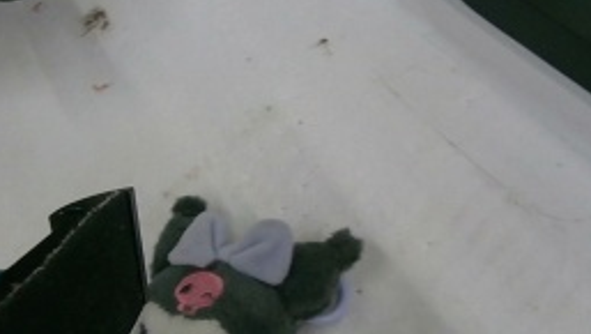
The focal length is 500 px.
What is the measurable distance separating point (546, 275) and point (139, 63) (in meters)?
0.250

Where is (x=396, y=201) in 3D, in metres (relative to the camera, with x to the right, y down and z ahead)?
(0.047, 0.016, 0.229)

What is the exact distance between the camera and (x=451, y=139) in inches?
9.27

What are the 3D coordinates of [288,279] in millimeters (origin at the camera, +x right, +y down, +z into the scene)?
(-2, 44, 196)

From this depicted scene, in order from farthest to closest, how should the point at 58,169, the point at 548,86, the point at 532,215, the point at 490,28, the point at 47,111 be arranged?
the point at 47,111 → the point at 58,169 → the point at 490,28 → the point at 548,86 → the point at 532,215

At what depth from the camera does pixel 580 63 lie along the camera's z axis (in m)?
0.226

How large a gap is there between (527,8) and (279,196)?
14.9 cm

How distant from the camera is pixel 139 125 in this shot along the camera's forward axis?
0.288 meters

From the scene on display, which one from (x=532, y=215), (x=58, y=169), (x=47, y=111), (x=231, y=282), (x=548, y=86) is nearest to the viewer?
(x=231, y=282)

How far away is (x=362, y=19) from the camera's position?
27.9 centimetres

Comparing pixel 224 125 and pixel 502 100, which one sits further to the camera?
pixel 224 125

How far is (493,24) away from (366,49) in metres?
0.067

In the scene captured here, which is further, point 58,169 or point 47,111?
point 47,111

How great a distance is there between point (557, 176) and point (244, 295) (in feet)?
0.485

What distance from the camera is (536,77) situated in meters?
0.241

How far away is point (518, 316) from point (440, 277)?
0.114 ft

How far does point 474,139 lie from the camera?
23.3 cm

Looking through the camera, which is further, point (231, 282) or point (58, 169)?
point (58, 169)

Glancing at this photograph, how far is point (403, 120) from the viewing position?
24.6 cm

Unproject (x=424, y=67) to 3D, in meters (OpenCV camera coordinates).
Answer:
(0.067, -0.051, 0.256)

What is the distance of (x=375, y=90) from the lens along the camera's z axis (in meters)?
0.257

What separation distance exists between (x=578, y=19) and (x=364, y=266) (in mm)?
166

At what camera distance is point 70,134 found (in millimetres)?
298
